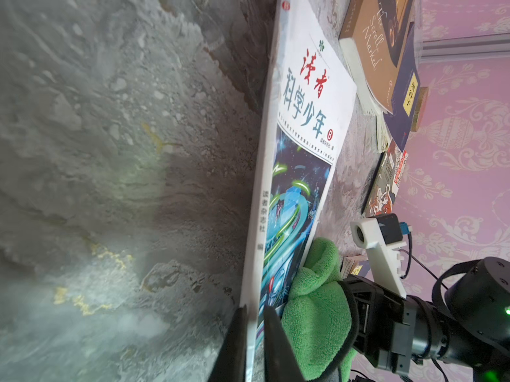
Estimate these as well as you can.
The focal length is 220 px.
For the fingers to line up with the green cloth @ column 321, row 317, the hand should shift seven centimetres to the right.
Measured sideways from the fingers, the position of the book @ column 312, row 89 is five centimetres to the right.
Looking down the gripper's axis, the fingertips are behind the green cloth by eight centimetres.
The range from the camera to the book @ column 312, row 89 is nineteen centimetres.
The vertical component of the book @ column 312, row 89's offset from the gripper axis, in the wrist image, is eight centimetres up.
